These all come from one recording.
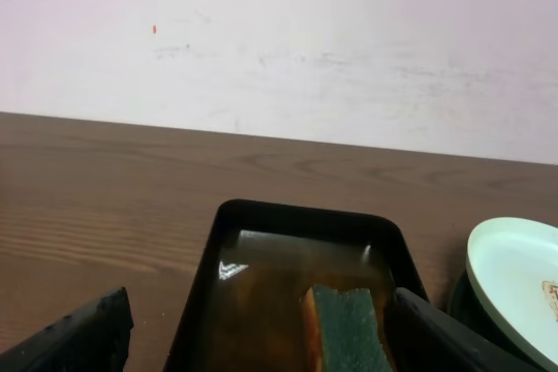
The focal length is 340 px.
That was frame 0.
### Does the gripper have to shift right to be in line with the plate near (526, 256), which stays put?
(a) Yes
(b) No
a

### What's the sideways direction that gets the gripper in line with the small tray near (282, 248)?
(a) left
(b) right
b

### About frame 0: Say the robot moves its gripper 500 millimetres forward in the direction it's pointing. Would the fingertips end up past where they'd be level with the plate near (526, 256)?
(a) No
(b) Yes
b

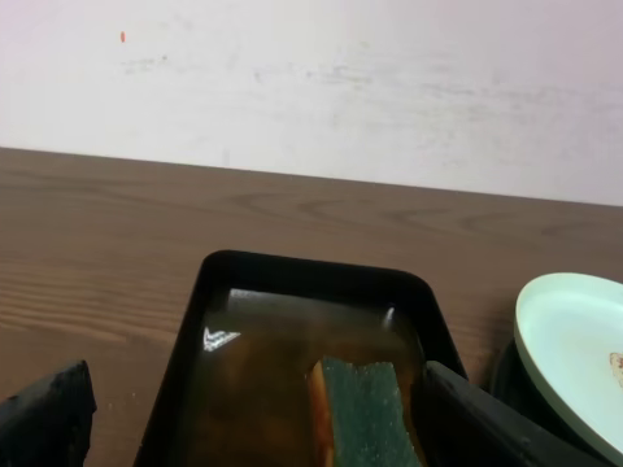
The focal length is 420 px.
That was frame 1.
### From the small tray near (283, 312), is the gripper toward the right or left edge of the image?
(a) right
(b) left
b

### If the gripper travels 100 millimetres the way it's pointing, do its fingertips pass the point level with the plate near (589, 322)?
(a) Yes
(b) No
b

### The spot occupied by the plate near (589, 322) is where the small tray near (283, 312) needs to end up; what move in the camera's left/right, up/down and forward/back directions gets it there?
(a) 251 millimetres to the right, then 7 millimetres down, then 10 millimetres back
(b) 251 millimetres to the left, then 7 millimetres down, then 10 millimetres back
a

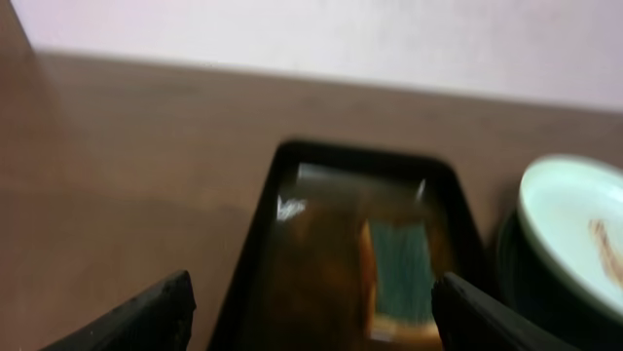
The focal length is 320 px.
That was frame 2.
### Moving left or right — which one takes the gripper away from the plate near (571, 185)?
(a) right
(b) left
b

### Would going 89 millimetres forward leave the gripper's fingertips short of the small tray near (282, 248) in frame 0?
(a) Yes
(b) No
a

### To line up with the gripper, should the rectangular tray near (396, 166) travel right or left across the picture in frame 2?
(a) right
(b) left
b

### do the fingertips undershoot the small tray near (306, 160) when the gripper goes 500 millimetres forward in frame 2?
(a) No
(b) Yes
a

